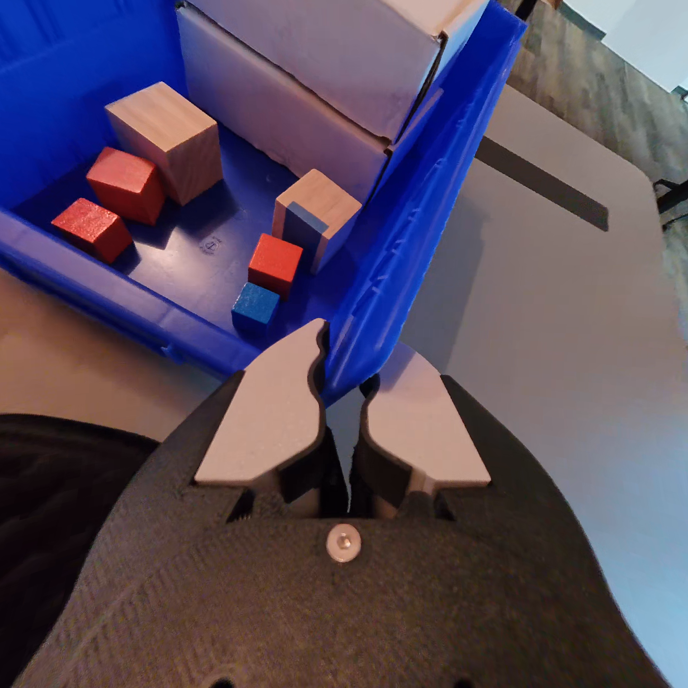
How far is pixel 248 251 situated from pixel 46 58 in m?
0.124

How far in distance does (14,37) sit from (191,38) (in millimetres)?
93

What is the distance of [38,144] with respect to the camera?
0.153 meters

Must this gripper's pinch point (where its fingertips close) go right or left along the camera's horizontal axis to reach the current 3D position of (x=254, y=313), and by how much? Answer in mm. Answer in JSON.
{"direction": "left", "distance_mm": 49}

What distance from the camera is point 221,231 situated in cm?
19.0

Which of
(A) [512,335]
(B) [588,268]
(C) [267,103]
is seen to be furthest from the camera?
(B) [588,268]

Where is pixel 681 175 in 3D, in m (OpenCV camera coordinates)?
(2.756, -1.376, 2.356)

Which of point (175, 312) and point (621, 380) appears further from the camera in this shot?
point (621, 380)

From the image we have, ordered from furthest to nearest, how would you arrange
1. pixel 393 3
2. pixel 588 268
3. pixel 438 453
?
pixel 588 268 > pixel 393 3 > pixel 438 453

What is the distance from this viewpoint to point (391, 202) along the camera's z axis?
232mm

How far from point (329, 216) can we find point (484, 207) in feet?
0.651

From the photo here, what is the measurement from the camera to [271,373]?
0.094 m

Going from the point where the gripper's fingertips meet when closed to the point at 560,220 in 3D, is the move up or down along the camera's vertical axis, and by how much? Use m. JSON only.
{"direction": "up", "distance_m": 0.128}

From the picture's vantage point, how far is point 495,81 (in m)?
0.179

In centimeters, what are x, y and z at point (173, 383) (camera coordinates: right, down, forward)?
(-9.1, 2.1, 15.4)

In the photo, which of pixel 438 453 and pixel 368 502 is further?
pixel 368 502

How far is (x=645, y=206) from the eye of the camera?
390 millimetres

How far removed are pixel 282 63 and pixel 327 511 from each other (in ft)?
0.845

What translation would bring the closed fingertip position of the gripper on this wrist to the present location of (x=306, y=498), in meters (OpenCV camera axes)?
(-0.019, 0.088, 0.004)

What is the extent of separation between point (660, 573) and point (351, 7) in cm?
39.3

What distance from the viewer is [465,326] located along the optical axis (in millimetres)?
227

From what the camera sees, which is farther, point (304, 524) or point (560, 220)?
point (560, 220)

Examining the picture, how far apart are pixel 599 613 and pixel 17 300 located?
237mm

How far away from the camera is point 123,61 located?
0.170 meters

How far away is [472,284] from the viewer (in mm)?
245

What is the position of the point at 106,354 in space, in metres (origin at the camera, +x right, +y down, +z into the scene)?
(-0.123, 0.005, 0.149)

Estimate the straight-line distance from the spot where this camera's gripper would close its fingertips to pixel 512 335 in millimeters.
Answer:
168
